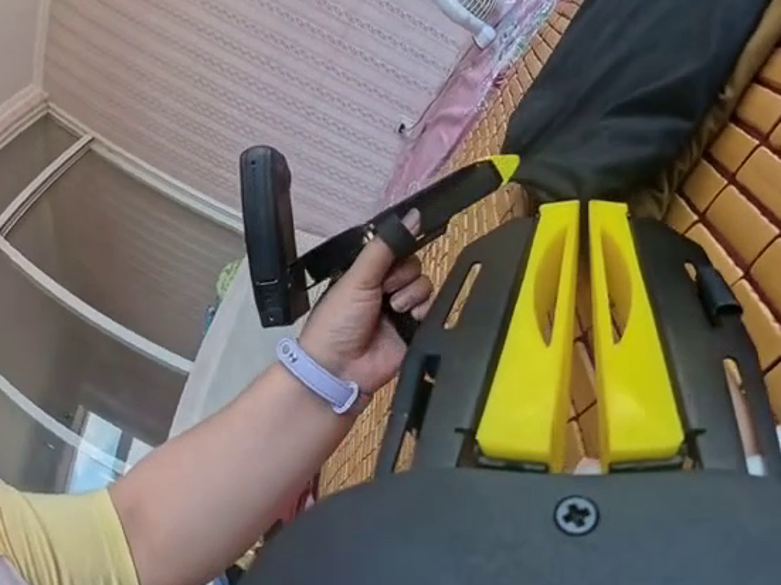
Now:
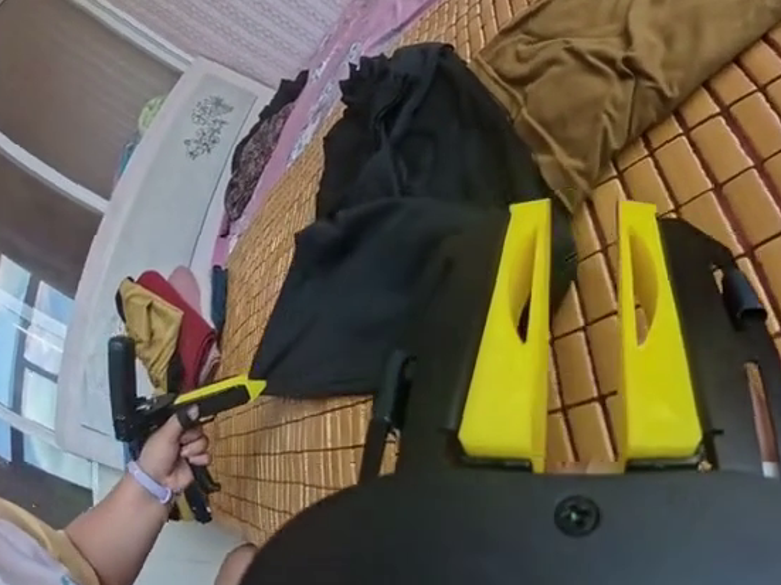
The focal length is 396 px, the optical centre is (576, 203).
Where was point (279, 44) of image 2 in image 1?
[343, 200]
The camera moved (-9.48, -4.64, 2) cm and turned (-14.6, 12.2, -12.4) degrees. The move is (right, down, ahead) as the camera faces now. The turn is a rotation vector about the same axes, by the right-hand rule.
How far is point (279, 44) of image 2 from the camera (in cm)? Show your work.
Same point in image 1: (343, 200)
Lens distortion: too large to triangulate
Depth ~ 167.6 cm
